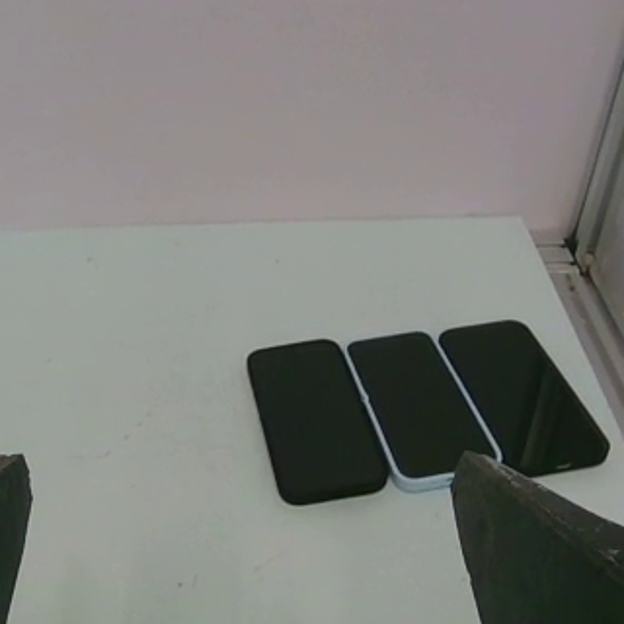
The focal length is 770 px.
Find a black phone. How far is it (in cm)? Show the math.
Location: (324, 449)
Endpoints: (263, 434), (364, 409)
Span in pixels = sqrt((364 - 263)^2 + (434 - 409)^2) = 104 px
Physical span: about 7.5 cm
Distance from the camera = focal length * physical span / span in pixels = 770 * 7.5 / 104 = 55.5 cm
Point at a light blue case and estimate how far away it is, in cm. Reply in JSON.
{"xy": [416, 486], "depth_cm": 50.6}
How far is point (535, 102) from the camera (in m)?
0.67
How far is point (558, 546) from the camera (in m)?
0.10
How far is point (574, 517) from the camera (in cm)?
10.8
